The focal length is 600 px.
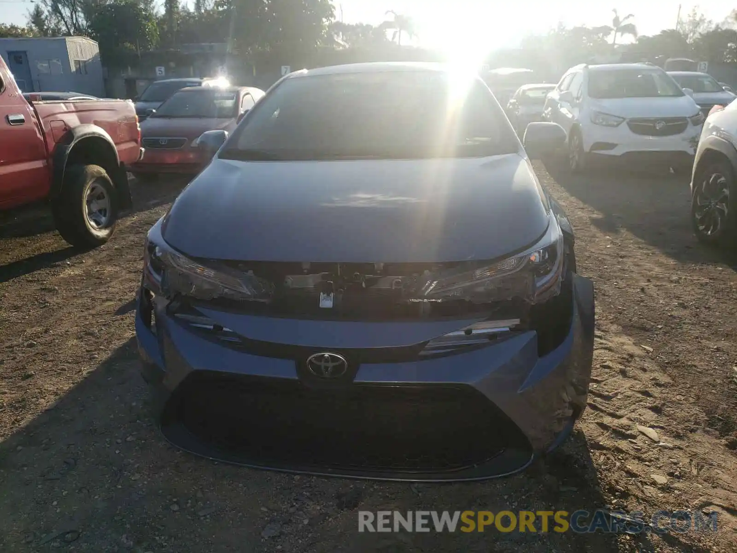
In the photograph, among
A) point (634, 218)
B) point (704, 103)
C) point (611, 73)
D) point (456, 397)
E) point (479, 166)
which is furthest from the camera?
point (704, 103)

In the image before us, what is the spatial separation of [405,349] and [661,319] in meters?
2.85

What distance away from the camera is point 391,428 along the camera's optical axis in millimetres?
2002

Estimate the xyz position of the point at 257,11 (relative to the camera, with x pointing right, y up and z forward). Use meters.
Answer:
(-7.62, 18.16, 40.88)

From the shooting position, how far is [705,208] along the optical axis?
570 centimetres

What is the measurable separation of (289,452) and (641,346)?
8.30 feet

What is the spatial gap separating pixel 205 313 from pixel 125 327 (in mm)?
2220

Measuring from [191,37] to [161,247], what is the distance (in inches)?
2924

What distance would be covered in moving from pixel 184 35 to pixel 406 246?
75462 millimetres

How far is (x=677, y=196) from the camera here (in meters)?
8.10

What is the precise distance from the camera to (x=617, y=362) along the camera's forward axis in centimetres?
347

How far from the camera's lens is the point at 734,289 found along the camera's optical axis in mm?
4605

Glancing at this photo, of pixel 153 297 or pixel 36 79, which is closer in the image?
pixel 153 297

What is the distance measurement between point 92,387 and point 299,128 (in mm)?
1830

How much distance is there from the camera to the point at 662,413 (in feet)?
9.71

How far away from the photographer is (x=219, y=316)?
2084 millimetres

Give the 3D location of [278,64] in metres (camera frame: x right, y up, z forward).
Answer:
(-6.30, 14.83, 41.72)

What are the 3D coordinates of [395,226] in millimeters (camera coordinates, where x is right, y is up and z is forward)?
(100, 182, 2176)

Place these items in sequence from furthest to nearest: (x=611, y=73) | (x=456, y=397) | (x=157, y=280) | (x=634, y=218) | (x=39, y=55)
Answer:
(x=39, y=55) > (x=611, y=73) > (x=634, y=218) > (x=157, y=280) > (x=456, y=397)

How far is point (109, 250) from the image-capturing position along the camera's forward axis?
5980 millimetres

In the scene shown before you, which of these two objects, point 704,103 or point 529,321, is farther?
point 704,103

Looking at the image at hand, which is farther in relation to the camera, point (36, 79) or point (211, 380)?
point (36, 79)

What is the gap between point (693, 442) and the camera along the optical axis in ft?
8.98
